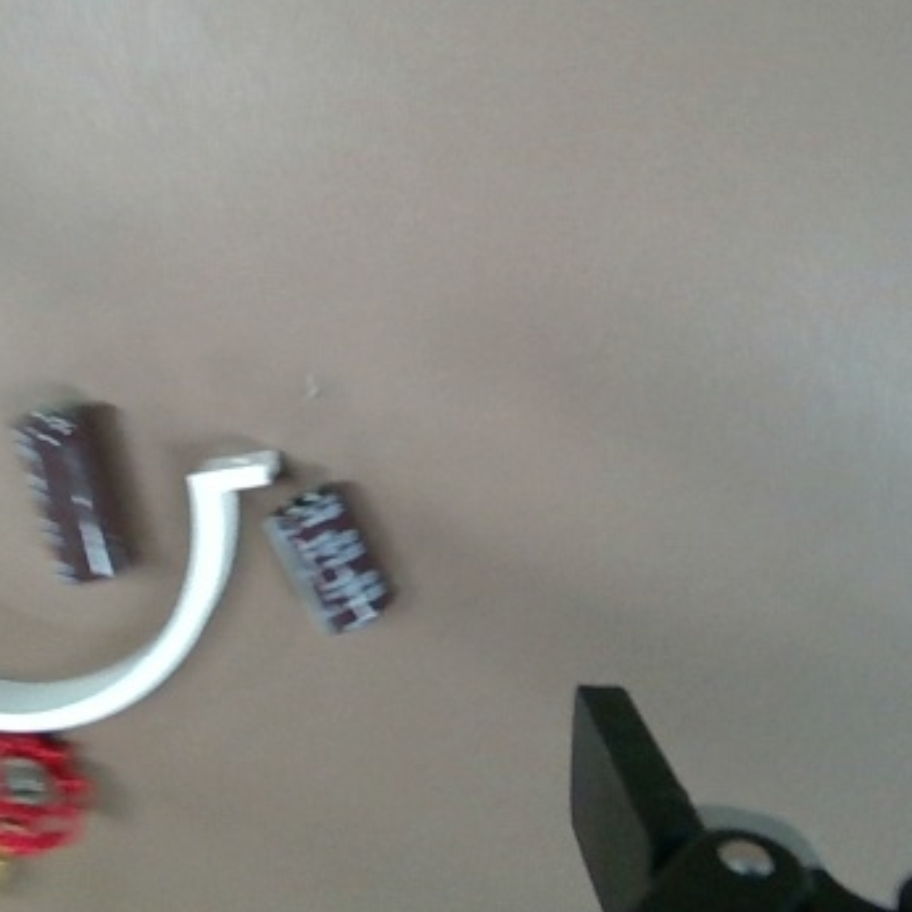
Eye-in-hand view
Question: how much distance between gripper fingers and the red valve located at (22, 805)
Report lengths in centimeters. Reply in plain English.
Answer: From the fingertips, the distance to the red valve located at (22, 805) comes to 25.2 centimeters.

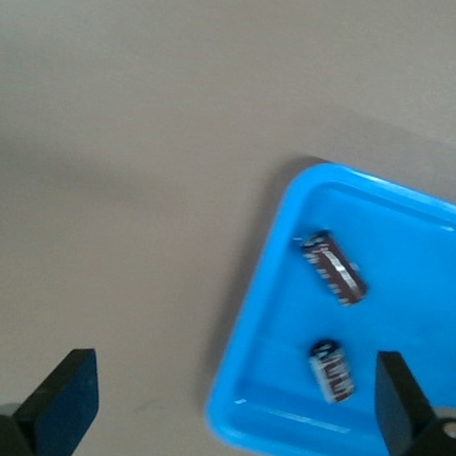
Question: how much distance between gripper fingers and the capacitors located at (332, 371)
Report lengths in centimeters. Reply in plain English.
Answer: From the fingertips, the distance to the capacitors located at (332, 371) comes to 26.0 centimeters.

